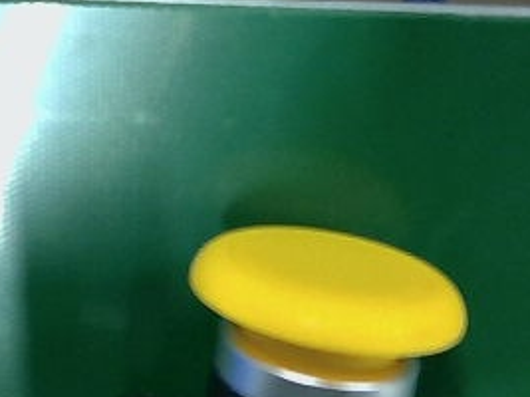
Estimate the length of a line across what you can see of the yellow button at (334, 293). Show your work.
True size ≈ 4.1 cm
Edge pixels: (193, 265), (466, 319)
Size in the image = sqrt((466 - 193)^2 + (319 - 265)^2) = 278 px
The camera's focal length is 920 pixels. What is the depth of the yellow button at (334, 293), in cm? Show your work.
Distance from the camera = focal length * true size / size in the image = 920 * 4.1 / 278 = 13.6 cm
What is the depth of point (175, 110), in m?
0.150
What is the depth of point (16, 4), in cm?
14.6
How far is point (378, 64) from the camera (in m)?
0.148
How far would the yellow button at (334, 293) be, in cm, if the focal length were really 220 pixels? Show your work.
Distance from the camera = focal length * true size / size in the image = 220 * 4.1 / 278 = 3.2 cm
